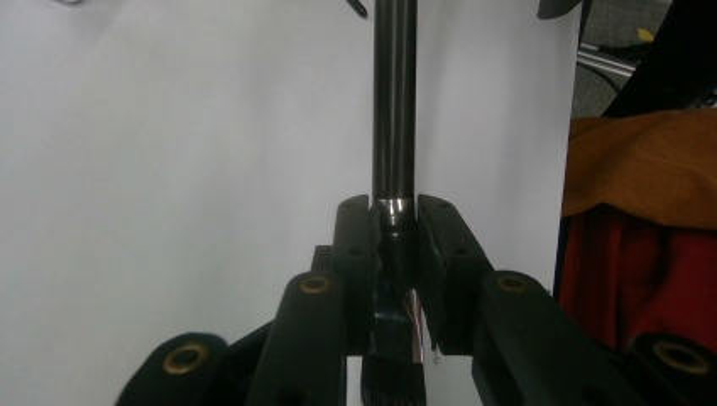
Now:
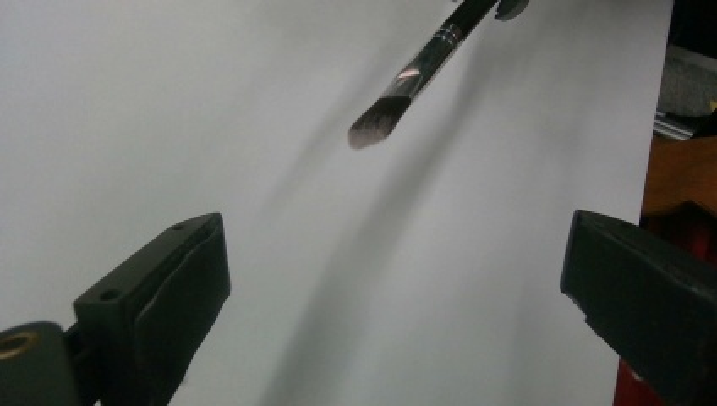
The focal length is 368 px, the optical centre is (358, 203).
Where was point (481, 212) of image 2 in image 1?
hidden
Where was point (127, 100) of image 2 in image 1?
[18, 204]
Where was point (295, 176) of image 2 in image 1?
[220, 261]
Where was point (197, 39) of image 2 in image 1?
[84, 111]
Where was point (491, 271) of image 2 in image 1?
hidden
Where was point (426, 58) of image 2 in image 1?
moved
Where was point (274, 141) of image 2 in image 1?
[193, 223]
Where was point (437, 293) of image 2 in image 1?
hidden
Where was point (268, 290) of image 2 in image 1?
hidden
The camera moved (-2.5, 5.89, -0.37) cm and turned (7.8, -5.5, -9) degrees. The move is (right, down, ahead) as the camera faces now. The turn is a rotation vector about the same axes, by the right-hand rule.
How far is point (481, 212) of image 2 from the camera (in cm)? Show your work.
In image 1: hidden, so can't triangulate
Depth ≈ 19.2 cm
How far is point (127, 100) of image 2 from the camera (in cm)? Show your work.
In image 1: (18, 204)
Lens distortion: small
Corrected for the turn = (18, 204) rotated by (-7.8, 5.5, 9) degrees = (78, 205)
Disparity in y = 205 − 100 = 105 px
Pixels from centre = 205 − 203 = 2 px
Depth = (focal length × move down − pixels from centre × move ahead) / disparity = (368 × 5.89 − 2 × (-0.37)) / 105 = (2167.52 − (-0.74)) / 105 = 2168.26 / 105 = 20.7 cm
